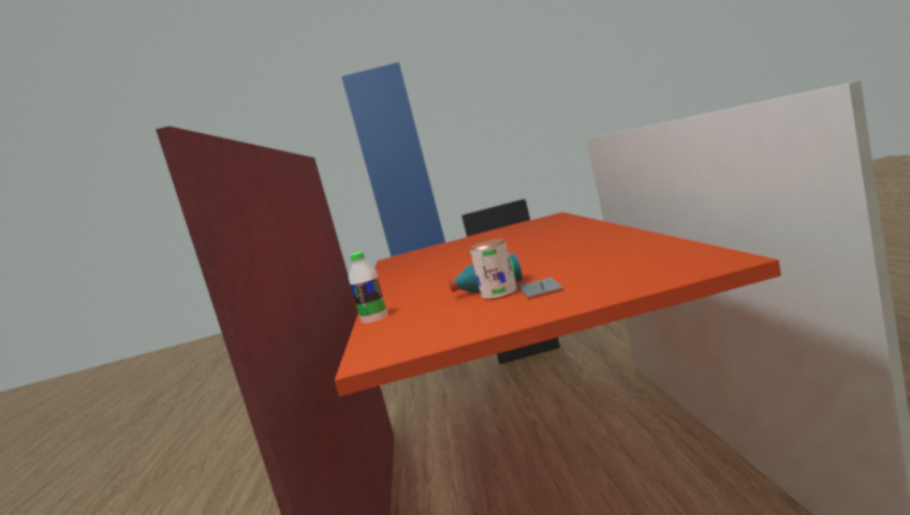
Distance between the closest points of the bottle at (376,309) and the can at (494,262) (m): 0.217
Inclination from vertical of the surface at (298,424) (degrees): 0
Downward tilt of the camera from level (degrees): 9
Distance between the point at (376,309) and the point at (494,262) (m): 0.283
